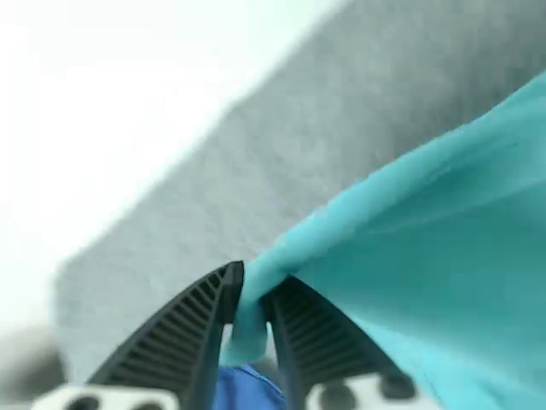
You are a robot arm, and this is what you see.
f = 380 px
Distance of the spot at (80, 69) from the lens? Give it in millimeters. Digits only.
352
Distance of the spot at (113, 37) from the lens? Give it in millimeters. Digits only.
341
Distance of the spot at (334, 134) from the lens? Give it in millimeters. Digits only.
362
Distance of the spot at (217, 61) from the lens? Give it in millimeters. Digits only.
398
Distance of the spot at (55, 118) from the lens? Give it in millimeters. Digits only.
382
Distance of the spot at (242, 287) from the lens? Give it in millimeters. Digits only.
122
